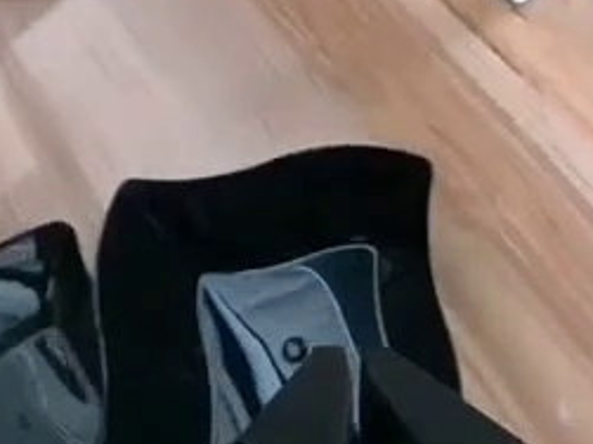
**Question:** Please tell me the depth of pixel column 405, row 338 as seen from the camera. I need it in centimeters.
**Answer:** 20.5

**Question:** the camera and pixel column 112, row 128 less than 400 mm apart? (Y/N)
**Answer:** Y.

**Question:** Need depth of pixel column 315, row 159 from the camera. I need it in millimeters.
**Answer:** 211

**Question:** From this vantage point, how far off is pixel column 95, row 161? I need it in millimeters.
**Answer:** 255

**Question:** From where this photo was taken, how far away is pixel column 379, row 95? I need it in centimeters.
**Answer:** 23.9

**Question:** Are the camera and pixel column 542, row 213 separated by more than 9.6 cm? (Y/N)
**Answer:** Y.

